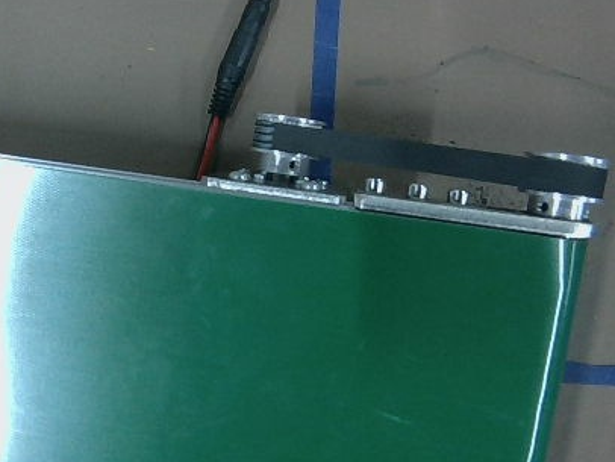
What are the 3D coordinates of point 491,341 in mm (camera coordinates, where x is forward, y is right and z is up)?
(236, 62, -37)

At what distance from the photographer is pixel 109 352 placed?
0.239m

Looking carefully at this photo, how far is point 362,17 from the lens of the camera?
29.2cm

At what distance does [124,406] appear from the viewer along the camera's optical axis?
0.241m

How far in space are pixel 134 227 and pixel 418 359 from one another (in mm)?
106

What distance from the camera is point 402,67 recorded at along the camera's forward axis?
294mm

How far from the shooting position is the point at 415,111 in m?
0.296

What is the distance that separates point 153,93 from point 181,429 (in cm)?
14.0

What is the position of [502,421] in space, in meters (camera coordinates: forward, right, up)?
(0.239, 0.066, -0.065)

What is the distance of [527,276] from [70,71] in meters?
0.201

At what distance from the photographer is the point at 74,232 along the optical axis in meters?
0.234

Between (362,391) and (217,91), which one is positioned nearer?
(362,391)

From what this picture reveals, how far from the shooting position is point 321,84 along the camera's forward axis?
29.5 centimetres

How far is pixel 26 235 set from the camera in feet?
0.771

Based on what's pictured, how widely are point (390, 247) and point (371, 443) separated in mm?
68

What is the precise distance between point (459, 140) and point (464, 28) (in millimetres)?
46

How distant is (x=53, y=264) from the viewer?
0.774ft

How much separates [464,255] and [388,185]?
0.039 meters

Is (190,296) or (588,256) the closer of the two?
(190,296)

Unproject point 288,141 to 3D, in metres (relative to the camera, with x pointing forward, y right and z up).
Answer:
(0.254, -0.007, 0.032)

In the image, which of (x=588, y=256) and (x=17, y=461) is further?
(x=588, y=256)
